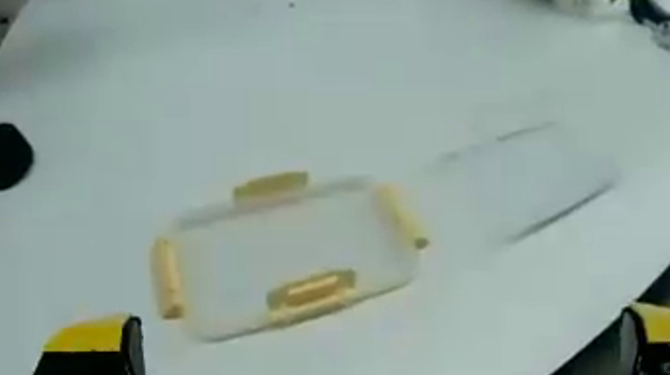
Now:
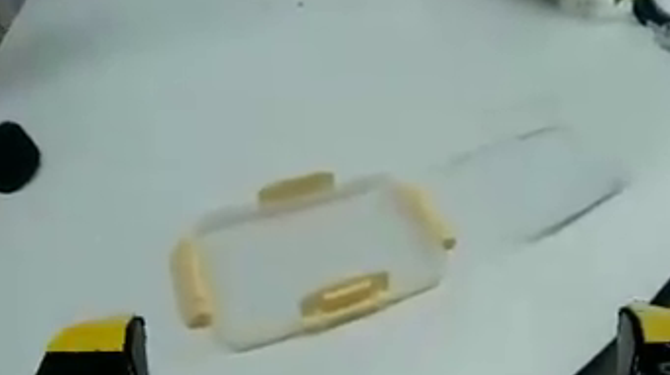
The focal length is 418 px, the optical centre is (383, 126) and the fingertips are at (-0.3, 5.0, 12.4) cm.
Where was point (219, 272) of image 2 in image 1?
[193, 266]
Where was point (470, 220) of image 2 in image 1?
[451, 220]
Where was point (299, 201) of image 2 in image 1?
[273, 199]
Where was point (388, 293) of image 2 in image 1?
[354, 291]
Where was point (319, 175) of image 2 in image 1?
[293, 174]
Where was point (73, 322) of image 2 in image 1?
[71, 323]
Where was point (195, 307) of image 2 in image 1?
[169, 299]
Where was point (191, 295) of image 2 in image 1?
[166, 288]
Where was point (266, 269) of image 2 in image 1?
[238, 265]
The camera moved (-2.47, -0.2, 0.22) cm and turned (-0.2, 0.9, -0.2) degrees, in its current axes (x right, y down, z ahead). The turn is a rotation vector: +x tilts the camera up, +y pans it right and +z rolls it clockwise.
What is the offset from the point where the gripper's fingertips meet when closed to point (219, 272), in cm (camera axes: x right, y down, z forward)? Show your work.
Same point in image 1: (193, 266)
Lens distortion: too large to triangulate
Estimated depth: about 27.0 cm
Right of the camera: about -11.7 cm
Down from the camera: about 10.5 cm
From the fingertips = (right, down, depth) - fingertips = (-11.7, 10.5, 27.0) - (-0.3, 5.0, 12.4) = (-11.4, 5.5, 14.6) cm
Between the fingers? no
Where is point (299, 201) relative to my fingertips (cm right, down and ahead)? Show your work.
Same point in image 1: (273, 199)
Lens distortion: too large to triangulate
Estimated depth: about 33.3 cm
Right of the camera: about -6.9 cm
Down from the camera: about 6.1 cm
From the fingertips = (right, down, depth) - fingertips = (-6.9, 6.1, 33.3) - (-0.3, 5.0, 12.4) = (-6.6, 1.1, 20.9) cm
Between the fingers? no
